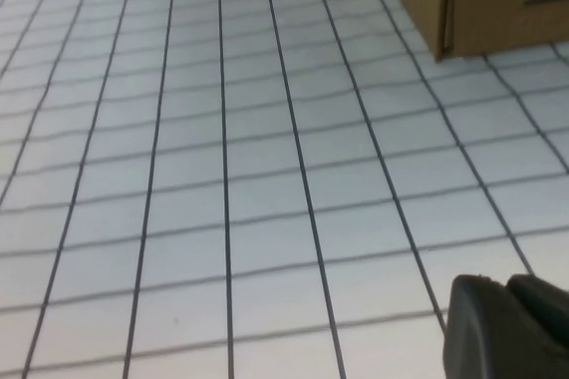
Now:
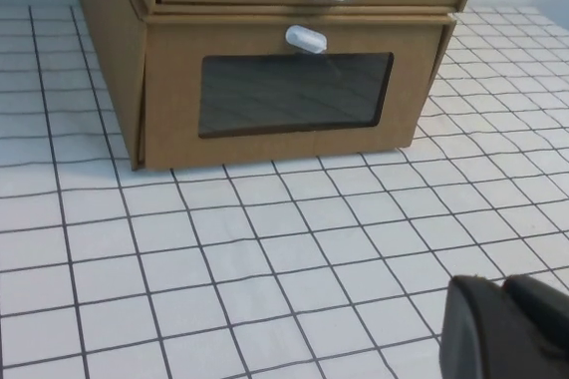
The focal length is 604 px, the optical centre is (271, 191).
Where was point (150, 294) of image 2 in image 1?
[486, 186]
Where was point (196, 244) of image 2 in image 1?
[535, 131]
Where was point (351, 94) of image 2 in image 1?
out of view
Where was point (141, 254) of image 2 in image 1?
[464, 146]
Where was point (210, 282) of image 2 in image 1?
[563, 171]
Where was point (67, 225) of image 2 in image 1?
[370, 121]
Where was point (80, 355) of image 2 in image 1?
[410, 251]
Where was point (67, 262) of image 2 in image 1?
[377, 156]
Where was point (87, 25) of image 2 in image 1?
out of view
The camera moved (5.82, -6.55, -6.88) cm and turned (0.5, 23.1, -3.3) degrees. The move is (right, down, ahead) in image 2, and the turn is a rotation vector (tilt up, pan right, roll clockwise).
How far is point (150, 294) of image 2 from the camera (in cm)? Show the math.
Match in image 1: (486, 186)
Lens distortion: small
Corrected for the turn = (486, 186) rotated by (-0.5, -23.1, 3.3) degrees = (234, 196)
Disparity in y = 196 - 294 = -98 px
Pixels from centre = 196 - 191 = 5 px
Depth = (focal length · move down - pixels from centre · move ahead) / disparity = (604 · (-6.55) - 5 · (-6.88)) / (-98) = (-3956.2 - (-34.4)) / (-98) = -3921.8 / (-98) = 40.0 cm
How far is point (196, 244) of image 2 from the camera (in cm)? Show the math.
Match in image 1: (535, 131)
Lens distortion: small
Corrected for the turn = (535, 131) rotated by (-0.5, -23.1, 3.3) degrees = (279, 149)
Disparity in y = 149 - 244 = -95 px
Pixels from centre = 149 - 191 = -42 px
Depth = (focal length · move down - pixels from centre · move ahead) / disparity = (604 · (-6.55) - (-42) · (-6.88)) / (-95) = (-3956.2 - 288.96) / (-95) = -4245.16 / (-95) = 44.7 cm
